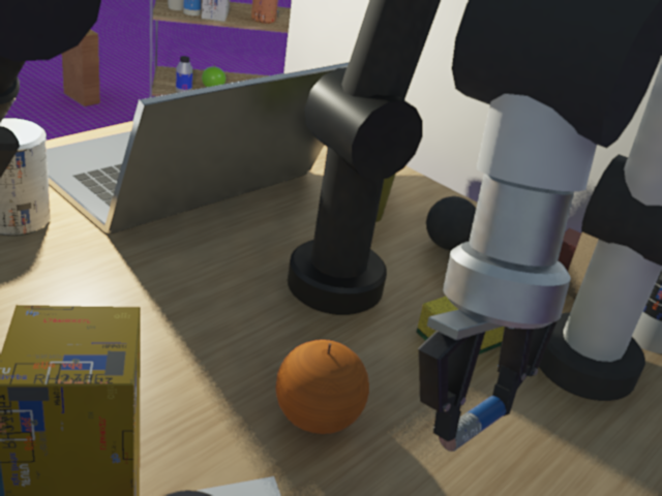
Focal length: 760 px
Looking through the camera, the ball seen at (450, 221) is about 90.2 cm away.
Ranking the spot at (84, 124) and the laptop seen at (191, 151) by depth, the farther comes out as the spot at (84, 124).
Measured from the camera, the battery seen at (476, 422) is 46.1 cm away.
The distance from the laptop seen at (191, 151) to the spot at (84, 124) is 206.0 cm.
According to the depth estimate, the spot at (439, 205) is 91.8 cm from the camera.
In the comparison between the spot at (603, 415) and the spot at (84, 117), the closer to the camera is the spot at (603, 415).
